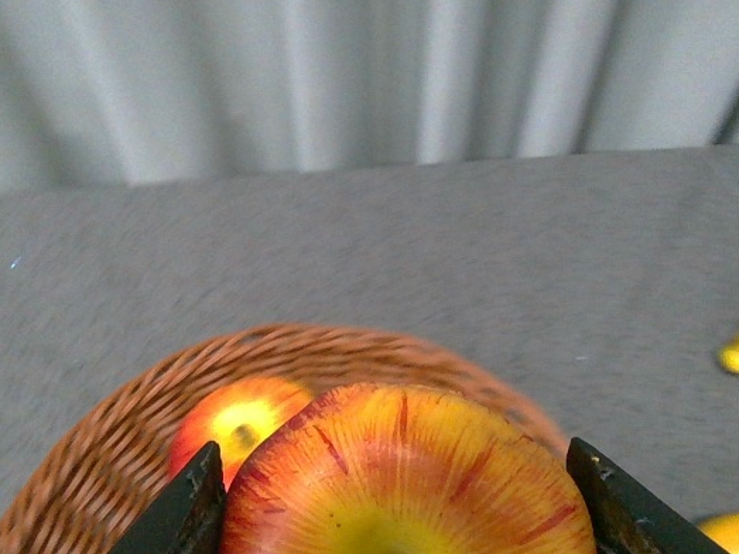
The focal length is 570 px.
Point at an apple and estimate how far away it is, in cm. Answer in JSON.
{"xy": [399, 526], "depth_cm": 8.0}
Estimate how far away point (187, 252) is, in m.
0.420
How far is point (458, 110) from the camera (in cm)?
44.3
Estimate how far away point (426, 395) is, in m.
0.087
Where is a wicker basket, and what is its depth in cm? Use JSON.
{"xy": [101, 476], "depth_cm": 24.7}
